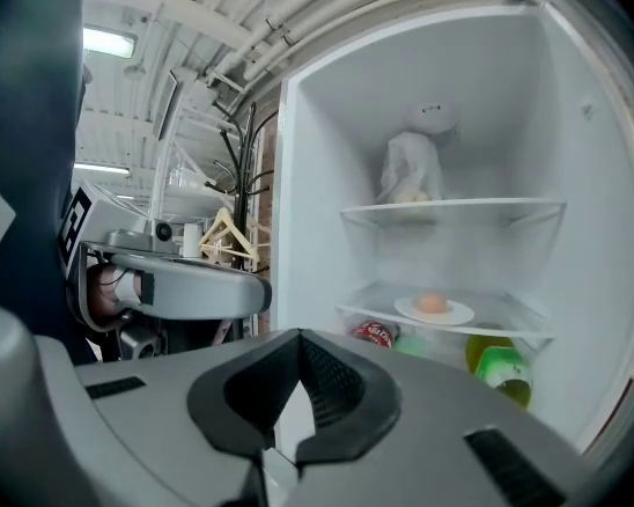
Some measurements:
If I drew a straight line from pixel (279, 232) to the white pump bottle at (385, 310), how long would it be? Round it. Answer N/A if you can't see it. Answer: N/A
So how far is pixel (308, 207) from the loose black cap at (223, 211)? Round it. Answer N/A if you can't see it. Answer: N/A
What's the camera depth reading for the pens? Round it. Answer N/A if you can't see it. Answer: N/A
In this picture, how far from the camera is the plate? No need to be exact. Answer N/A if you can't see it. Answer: Estimated at 264 millimetres.
